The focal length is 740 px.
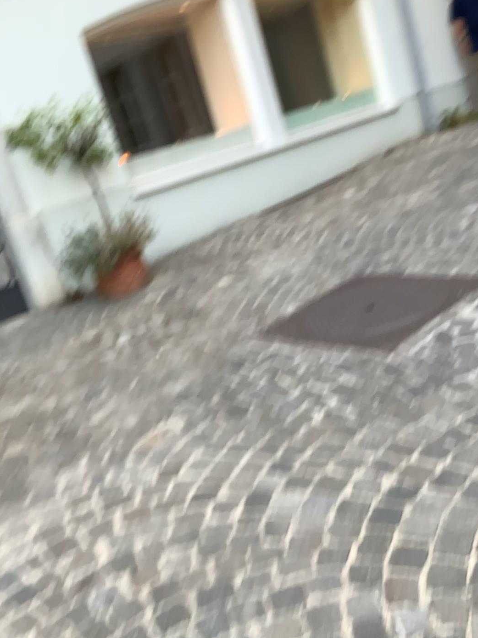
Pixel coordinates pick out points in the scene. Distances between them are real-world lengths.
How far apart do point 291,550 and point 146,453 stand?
0.94 metres

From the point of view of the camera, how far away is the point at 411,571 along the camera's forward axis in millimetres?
1783

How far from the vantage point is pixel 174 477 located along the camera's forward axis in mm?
2542

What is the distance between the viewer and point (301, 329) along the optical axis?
3568 millimetres

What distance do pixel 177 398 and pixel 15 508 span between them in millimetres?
845

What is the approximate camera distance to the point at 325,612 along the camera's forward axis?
1726 mm

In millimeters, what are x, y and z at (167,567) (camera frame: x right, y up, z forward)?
(-199, -687, 2060)

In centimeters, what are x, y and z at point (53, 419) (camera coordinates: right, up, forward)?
(-83, -45, 335)

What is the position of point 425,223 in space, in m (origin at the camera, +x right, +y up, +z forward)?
(1.19, 0.61, 4.73)

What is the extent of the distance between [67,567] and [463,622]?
116 centimetres

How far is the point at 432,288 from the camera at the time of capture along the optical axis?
3.55 m

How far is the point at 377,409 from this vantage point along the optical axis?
260cm

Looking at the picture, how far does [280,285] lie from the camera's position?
441 centimetres

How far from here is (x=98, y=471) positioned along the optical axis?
2.74 meters

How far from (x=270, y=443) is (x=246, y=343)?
1081 mm

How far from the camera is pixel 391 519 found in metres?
2.00
